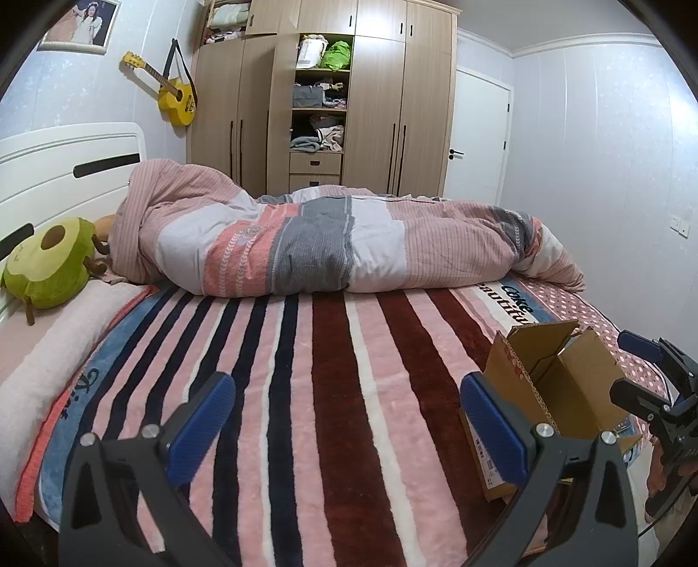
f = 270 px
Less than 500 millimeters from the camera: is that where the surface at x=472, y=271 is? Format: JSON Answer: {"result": false}
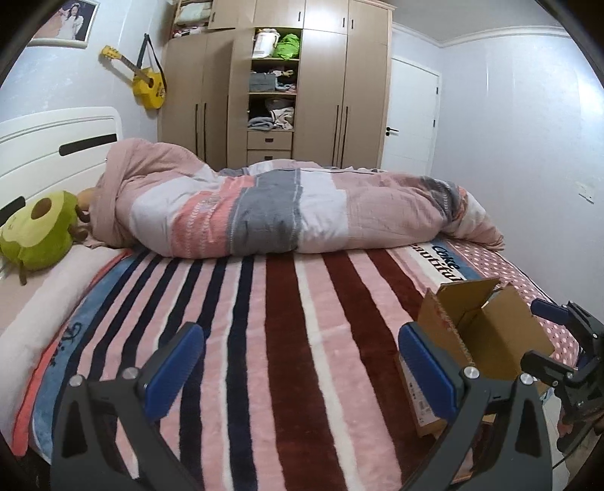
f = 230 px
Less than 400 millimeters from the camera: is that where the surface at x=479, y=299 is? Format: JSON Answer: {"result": true}
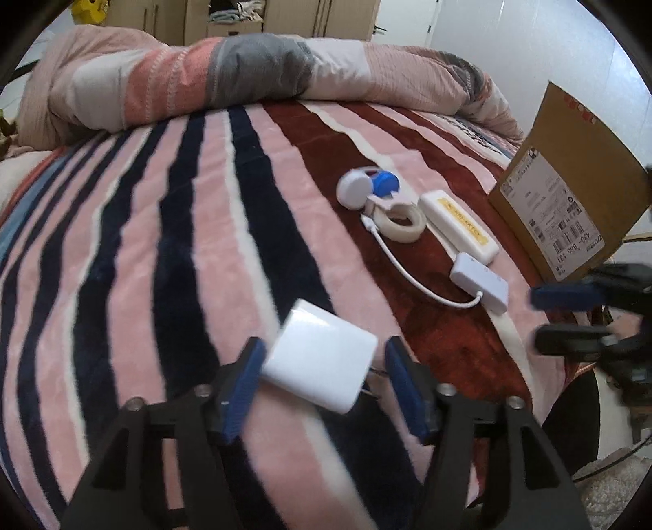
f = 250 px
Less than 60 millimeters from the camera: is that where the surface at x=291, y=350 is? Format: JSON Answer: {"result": false}
